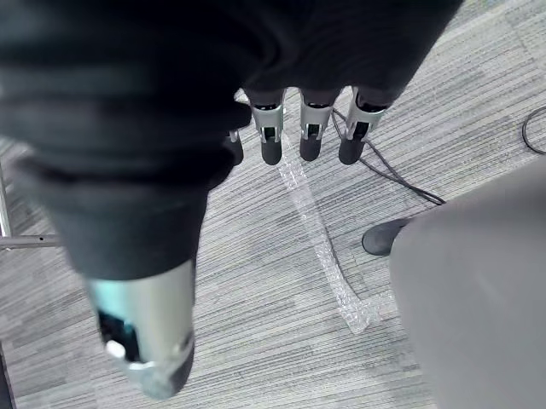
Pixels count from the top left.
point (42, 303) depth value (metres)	0.856
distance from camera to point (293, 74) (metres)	0.081
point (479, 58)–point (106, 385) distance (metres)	1.257
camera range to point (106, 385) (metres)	0.785
